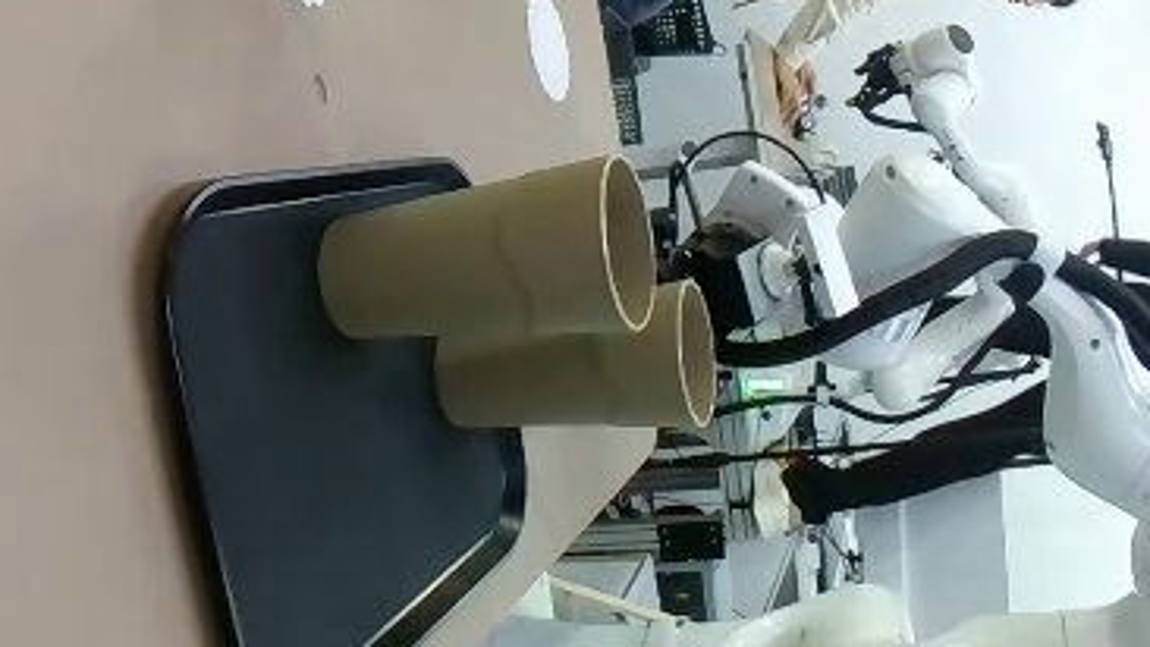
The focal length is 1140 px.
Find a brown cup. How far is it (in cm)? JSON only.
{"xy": [535, 252], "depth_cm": 52.0}
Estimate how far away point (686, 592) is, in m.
2.944
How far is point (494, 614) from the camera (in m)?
0.740
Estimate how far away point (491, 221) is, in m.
0.531
